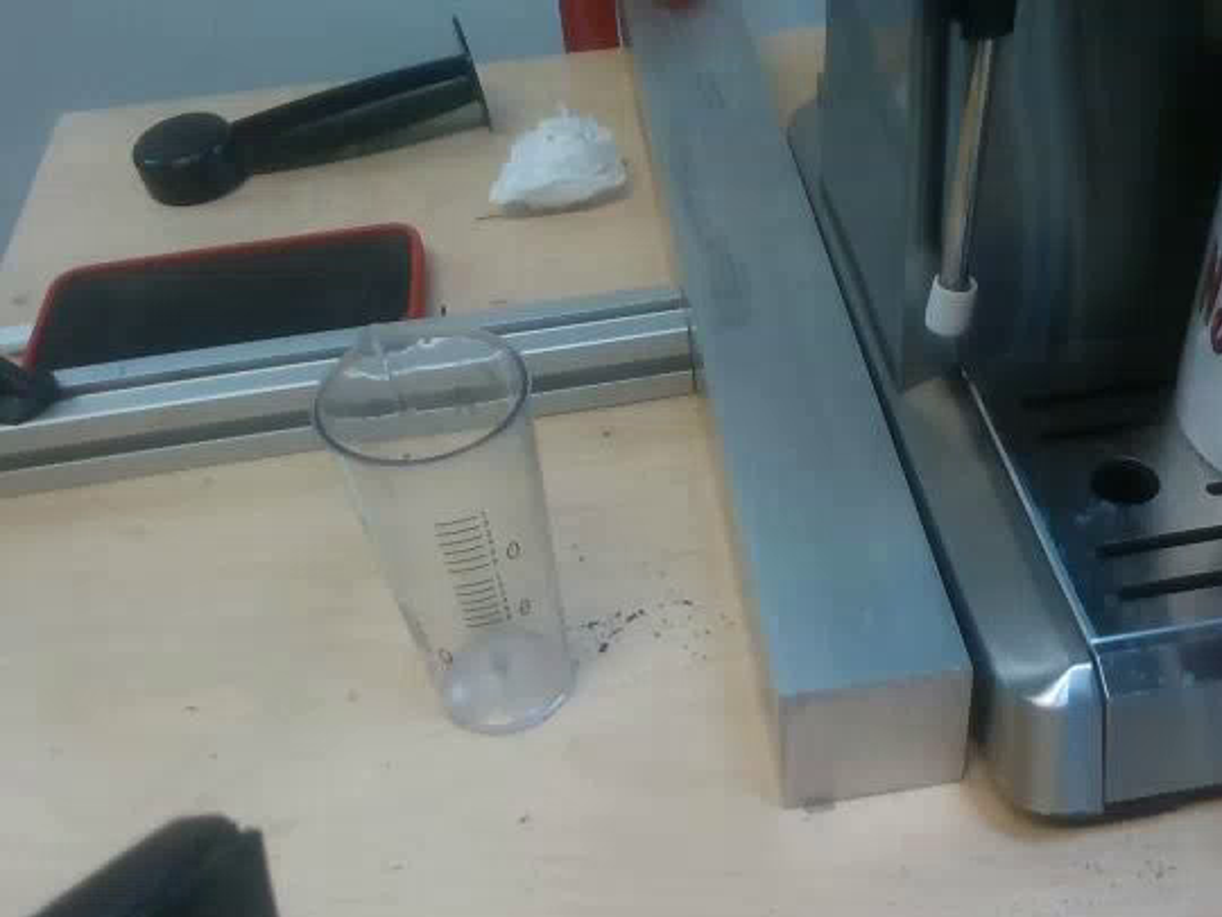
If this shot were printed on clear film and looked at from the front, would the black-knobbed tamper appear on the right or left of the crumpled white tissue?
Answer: left
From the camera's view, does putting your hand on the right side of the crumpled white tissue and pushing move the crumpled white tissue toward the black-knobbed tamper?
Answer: yes
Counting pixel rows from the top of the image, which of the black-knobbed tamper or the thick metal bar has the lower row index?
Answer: the black-knobbed tamper
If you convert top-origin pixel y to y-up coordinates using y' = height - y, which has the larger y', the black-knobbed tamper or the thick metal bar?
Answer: the black-knobbed tamper
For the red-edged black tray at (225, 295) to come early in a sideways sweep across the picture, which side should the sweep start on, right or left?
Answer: left
